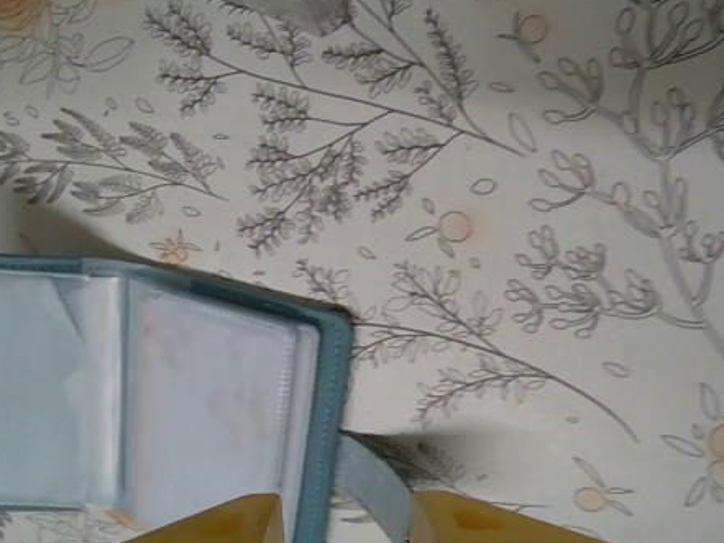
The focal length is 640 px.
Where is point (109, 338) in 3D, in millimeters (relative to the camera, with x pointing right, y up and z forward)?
(-89, -24, 221)

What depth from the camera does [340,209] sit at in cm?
19.2

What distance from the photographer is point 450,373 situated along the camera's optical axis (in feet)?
0.64

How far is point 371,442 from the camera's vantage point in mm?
209

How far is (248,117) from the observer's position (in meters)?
0.19

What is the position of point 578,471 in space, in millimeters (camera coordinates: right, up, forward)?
(63, -58, 188)

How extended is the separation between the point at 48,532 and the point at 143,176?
171mm

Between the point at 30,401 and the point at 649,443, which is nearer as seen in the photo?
the point at 649,443

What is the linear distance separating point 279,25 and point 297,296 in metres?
0.08

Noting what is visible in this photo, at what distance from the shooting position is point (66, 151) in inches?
8.65

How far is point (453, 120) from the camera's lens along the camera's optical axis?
0.17 meters

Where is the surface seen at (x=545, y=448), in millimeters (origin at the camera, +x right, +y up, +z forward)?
(54, -52, 190)

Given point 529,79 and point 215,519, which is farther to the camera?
point 529,79

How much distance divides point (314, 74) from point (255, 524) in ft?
0.45

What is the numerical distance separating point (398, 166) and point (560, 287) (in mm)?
56

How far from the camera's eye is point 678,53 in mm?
155

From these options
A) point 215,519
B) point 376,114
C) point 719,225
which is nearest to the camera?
point 215,519

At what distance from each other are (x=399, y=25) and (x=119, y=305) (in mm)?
130

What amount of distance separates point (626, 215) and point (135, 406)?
0.560 ft

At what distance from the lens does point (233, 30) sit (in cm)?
18.9

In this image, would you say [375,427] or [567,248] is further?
[375,427]

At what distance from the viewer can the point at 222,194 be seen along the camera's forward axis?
8.03 inches

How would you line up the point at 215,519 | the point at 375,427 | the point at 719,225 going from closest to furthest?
the point at 215,519, the point at 719,225, the point at 375,427
